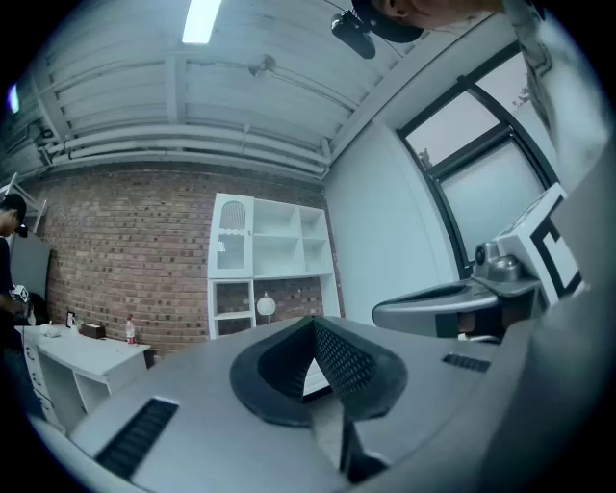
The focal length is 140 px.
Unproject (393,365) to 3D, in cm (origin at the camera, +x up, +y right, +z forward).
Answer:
(-4.8, 3.3, 4.2)

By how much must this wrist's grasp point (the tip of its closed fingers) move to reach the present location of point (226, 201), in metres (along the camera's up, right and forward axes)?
(0.378, -0.647, 0.898)

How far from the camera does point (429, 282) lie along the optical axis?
2.862 ft

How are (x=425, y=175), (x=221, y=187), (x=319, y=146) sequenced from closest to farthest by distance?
(x=425, y=175)
(x=221, y=187)
(x=319, y=146)

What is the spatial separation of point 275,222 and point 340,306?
1.16m

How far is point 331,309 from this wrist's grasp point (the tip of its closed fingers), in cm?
130.3

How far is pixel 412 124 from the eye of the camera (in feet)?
3.62

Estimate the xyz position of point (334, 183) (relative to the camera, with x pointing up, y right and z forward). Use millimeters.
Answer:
(805, 329, 1836)

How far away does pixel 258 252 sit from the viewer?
126.7 centimetres

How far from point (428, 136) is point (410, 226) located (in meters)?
1.02

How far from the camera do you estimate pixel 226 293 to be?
1089 millimetres

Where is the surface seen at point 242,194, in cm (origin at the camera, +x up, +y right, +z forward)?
(53.1, -71.9, 142.2)

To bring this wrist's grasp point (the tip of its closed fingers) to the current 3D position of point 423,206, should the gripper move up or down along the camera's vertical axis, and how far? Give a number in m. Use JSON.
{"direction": "up", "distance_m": 0.328}

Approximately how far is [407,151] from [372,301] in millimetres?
1475

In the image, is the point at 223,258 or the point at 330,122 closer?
the point at 223,258

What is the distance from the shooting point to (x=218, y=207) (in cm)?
96.4

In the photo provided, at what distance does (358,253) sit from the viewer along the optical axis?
4.853ft

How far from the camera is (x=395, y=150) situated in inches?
41.52

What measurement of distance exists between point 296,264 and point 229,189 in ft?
3.48

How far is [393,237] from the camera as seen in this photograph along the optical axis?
1.15 m

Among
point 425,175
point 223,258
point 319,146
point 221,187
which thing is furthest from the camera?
point 319,146

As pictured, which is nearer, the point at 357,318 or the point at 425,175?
the point at 425,175

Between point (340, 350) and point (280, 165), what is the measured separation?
182.9 centimetres

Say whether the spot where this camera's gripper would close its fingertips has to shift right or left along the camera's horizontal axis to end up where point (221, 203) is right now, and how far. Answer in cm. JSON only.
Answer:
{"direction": "left", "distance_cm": 67.4}

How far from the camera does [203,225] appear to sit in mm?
1151

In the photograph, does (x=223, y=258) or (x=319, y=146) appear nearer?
(x=223, y=258)

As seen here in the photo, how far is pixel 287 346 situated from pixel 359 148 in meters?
1.90
